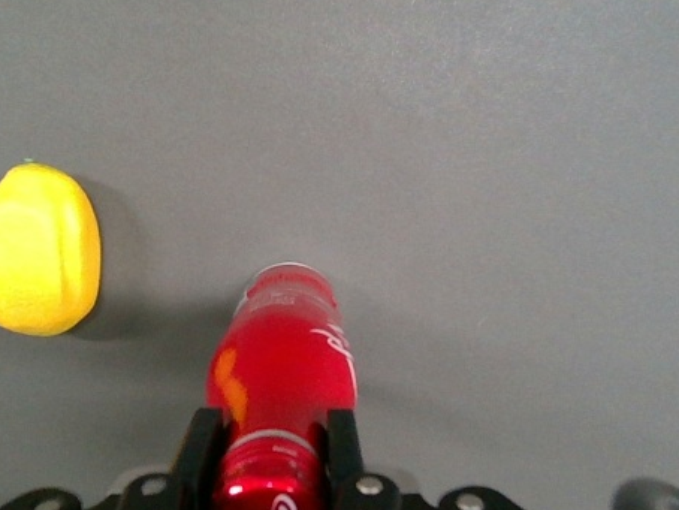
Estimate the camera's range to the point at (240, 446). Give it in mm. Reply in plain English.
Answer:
The camera sees the point at (240, 446) at a depth of 123 mm.
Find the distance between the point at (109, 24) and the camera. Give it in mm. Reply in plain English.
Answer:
The camera sees the point at (109, 24) at a depth of 263 mm.
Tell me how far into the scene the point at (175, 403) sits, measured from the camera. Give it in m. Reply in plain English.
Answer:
Measured from the camera, the point at (175, 403) is 0.294 m away.
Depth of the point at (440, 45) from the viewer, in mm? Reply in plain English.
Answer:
The point at (440, 45) is at a depth of 280 mm.
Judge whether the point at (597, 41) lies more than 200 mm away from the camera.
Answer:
Yes.
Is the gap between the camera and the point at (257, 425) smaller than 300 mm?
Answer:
Yes.
